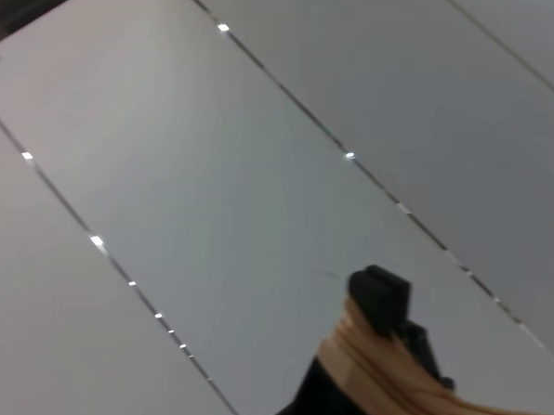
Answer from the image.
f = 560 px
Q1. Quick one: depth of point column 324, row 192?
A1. The range from the camera to point column 324, row 192 is 90.6 centimetres.

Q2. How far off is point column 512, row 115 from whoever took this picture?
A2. The z-distance from the camera to point column 512, row 115 is 87.2 centimetres.

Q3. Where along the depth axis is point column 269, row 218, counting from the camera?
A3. Seen from the camera, point column 269, row 218 lies at a depth of 89.4 centimetres.

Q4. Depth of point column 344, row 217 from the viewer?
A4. Point column 344, row 217 lies at roughly 89.2 centimetres from the camera.

